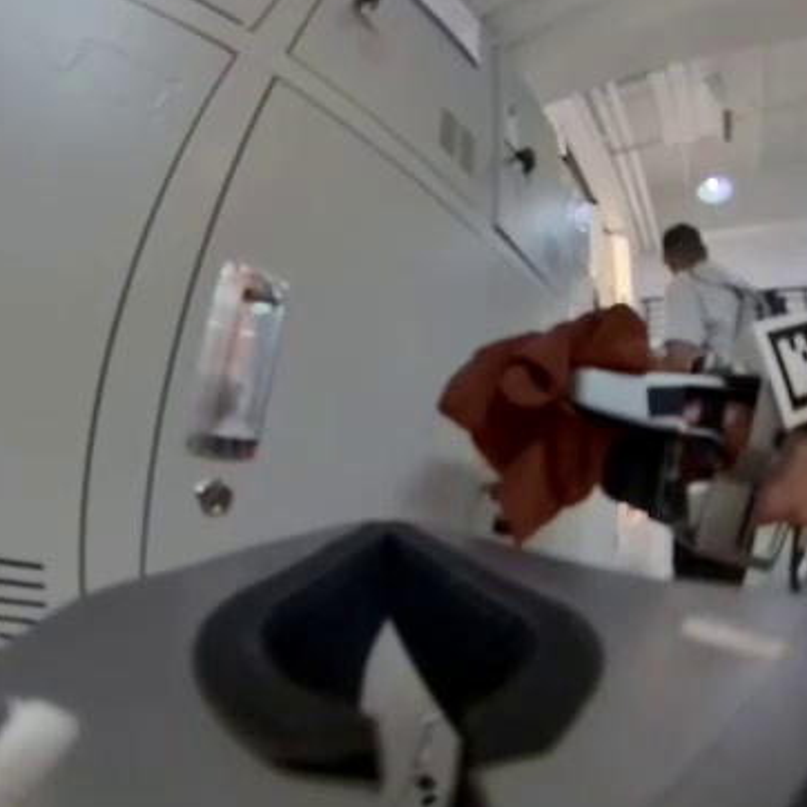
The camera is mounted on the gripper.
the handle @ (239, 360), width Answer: about 4.5 centimetres
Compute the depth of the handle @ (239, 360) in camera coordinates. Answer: about 18.4 centimetres
